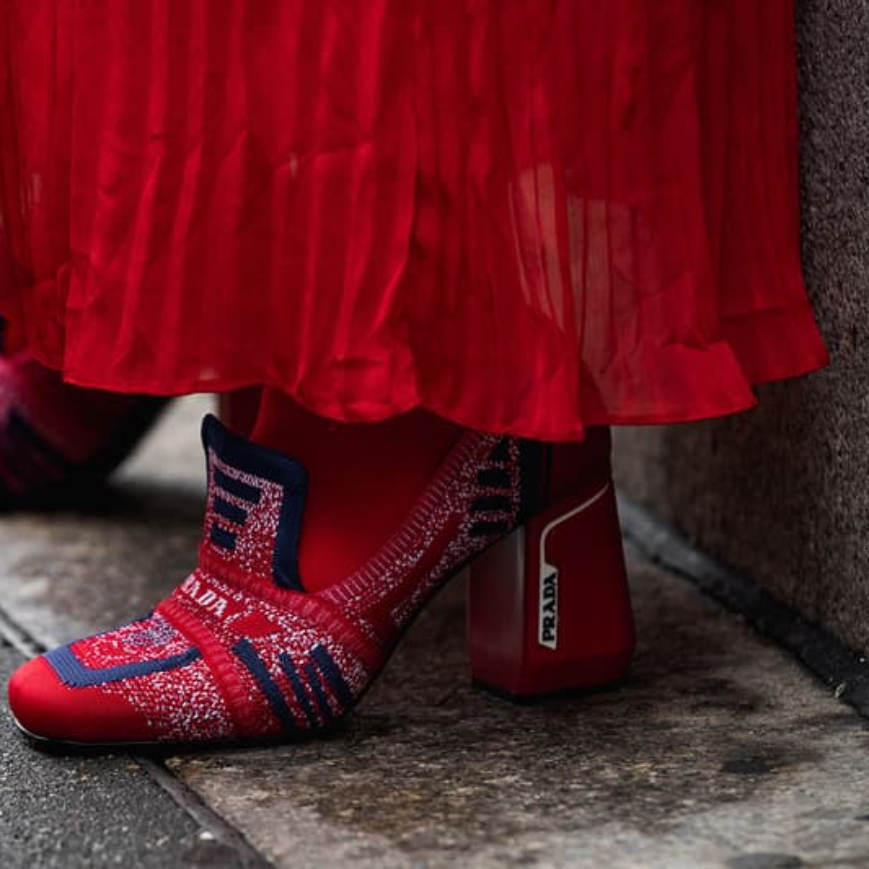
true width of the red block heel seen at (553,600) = 6.4 centimeters
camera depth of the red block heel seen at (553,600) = 99.3 centimeters
